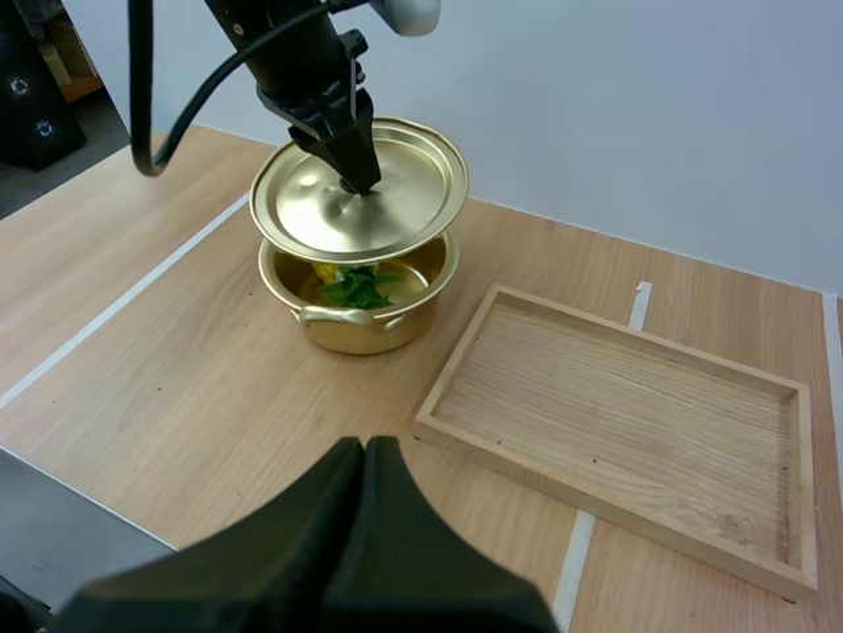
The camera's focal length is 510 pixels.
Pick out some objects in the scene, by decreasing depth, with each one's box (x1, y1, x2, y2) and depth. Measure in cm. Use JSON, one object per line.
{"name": "gold pot", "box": [258, 232, 460, 355], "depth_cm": 48.1}
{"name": "green leafy vegetable", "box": [319, 266, 404, 310], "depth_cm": 41.4}
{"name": "wooden tray", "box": [416, 286, 817, 600], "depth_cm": 36.5}

